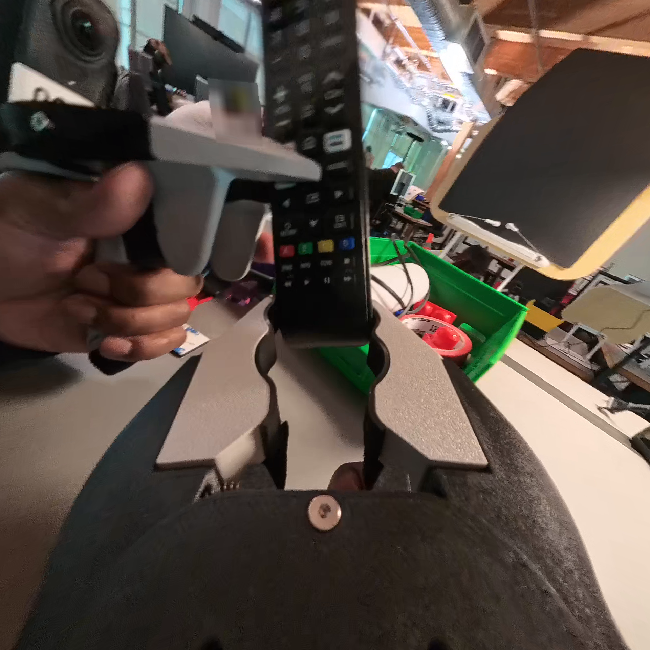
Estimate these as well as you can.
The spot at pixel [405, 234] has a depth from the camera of 4814 mm.
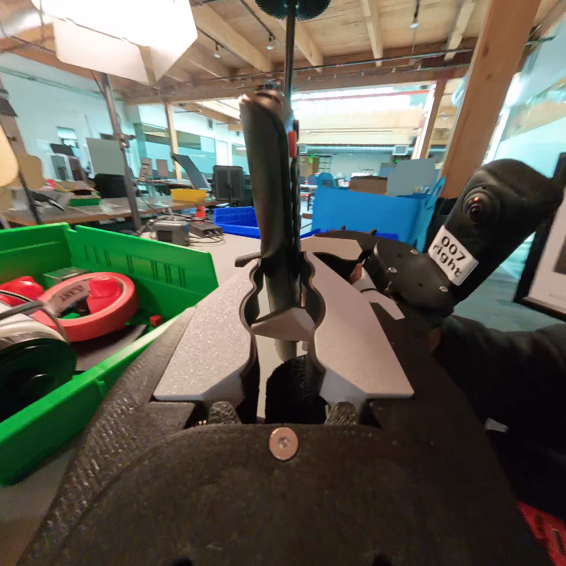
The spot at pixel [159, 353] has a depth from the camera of 75 mm.
